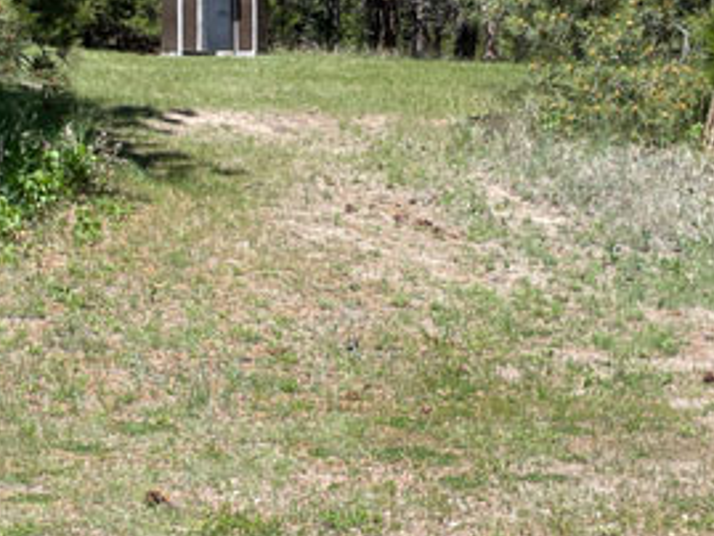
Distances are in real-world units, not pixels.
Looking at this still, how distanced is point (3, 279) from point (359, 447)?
2.92m

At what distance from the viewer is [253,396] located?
5.89m

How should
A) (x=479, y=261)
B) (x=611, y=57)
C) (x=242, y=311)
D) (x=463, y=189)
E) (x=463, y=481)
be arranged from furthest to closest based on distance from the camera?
(x=611, y=57), (x=463, y=189), (x=479, y=261), (x=242, y=311), (x=463, y=481)

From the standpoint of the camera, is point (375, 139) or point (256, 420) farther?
point (375, 139)

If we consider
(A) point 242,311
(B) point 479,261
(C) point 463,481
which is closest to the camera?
(C) point 463,481

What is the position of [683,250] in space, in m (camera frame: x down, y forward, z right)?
(-0.12, 9.34, 2.42)

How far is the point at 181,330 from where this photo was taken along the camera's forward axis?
6.73 metres

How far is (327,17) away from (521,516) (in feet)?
118

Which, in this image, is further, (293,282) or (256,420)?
(293,282)

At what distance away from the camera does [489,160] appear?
11.1 m

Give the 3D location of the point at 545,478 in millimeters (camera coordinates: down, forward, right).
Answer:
(847, 4952, 752)

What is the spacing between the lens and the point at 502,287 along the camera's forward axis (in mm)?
8286

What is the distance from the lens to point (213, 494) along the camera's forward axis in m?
4.66

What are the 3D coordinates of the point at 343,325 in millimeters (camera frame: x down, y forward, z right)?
(334, 7148, -80)

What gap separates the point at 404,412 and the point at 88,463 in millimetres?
1585

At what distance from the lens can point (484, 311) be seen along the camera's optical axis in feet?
25.1

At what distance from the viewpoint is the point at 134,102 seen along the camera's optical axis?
1304cm

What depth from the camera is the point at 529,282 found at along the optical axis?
27.5 ft

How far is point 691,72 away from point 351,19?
28022 mm

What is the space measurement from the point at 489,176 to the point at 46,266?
4.52 metres

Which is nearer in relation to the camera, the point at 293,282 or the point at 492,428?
the point at 492,428

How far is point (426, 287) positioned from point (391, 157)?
10.9ft

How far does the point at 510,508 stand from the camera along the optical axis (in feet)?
15.1
